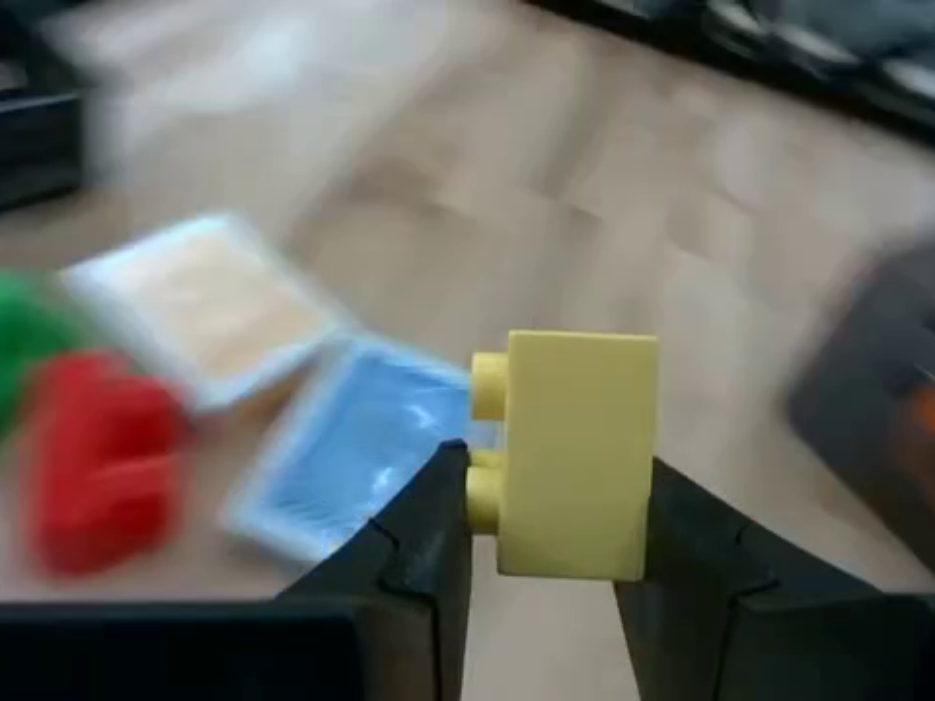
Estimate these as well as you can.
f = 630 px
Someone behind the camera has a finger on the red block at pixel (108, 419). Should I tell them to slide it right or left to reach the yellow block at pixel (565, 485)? right
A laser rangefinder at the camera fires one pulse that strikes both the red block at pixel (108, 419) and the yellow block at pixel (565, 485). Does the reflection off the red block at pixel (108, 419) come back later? yes
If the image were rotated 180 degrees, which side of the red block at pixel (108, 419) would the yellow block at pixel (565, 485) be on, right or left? left
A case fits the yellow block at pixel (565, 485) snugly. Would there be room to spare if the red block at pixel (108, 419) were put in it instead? no
